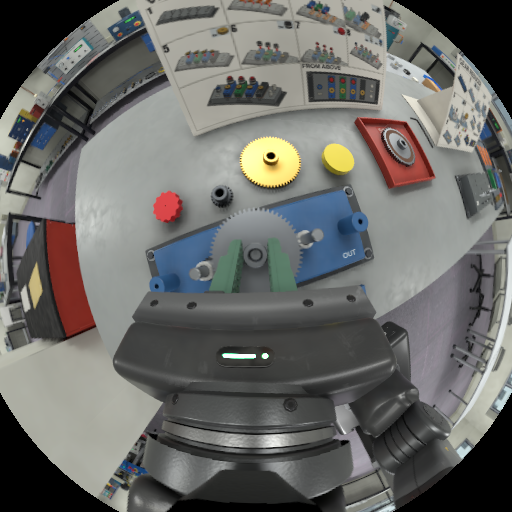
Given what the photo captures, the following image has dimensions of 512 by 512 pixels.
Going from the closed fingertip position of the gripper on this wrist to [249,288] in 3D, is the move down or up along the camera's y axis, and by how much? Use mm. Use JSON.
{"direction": "down", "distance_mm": 40}

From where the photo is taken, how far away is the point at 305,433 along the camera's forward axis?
2.5 cm

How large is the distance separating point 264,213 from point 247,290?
78 mm

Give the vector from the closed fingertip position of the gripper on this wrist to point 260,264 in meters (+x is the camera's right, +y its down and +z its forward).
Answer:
(0.005, 0.015, -0.006)

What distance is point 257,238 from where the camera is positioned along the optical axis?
0.169 metres

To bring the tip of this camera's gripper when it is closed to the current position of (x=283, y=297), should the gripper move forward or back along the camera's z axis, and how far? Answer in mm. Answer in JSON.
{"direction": "back", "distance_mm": 90}

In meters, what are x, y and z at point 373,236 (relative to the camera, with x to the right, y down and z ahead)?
(0.191, -0.032, 0.239)

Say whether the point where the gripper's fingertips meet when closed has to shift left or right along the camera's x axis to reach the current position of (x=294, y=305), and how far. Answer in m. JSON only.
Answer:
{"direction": "right", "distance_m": 0.017}

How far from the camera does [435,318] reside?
106.4 cm

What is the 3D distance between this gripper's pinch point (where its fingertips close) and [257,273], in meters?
0.026

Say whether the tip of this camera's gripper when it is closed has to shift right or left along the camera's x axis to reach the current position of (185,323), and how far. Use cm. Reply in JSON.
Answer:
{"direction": "left", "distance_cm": 2.8}

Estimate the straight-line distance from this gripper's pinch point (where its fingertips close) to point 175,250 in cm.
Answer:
13.1

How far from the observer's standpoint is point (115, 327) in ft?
0.855

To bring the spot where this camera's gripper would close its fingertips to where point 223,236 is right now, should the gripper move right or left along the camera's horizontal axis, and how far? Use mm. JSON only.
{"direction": "left", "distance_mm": 31}

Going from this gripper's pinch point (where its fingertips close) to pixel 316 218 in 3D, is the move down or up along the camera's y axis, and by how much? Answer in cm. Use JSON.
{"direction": "up", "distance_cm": 4.3}

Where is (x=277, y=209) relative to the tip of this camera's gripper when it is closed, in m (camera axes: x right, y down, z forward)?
(0.029, -0.054, 0.059)

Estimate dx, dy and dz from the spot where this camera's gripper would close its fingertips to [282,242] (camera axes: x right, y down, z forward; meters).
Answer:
(0.026, -0.006, 0.004)

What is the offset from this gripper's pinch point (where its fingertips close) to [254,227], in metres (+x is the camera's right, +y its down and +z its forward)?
(-0.001, -0.020, 0.005)

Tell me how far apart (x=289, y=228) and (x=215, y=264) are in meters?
0.081

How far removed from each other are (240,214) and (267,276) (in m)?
0.066
